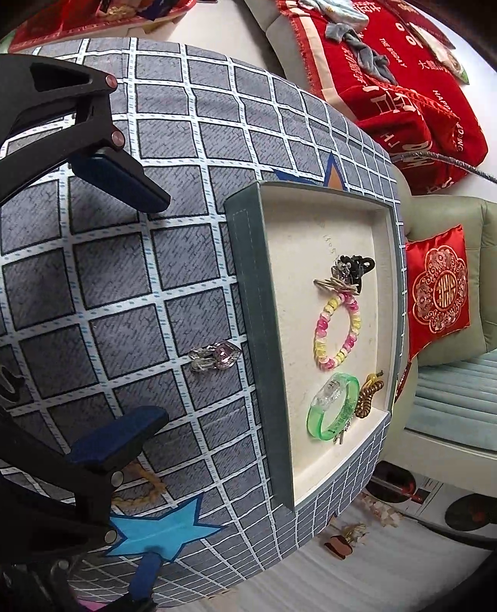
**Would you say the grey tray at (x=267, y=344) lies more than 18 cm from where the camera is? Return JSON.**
{"result": false}

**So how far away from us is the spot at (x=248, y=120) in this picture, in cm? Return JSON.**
{"result_cm": 14.2}

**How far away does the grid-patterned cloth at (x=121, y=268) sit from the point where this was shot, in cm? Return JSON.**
{"result_cm": 11.1}

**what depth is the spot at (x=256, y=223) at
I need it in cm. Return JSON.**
{"result_cm": 11.6}

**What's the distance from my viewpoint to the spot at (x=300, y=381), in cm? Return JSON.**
{"result_cm": 18.8}

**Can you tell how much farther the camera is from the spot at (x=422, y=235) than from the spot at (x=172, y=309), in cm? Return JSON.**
{"result_cm": 53.3}

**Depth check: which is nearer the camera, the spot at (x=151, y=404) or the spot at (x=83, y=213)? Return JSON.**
{"result": "spot at (x=83, y=213)"}

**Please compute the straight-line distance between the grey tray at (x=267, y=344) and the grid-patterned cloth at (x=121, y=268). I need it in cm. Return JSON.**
{"result_cm": 9.2}

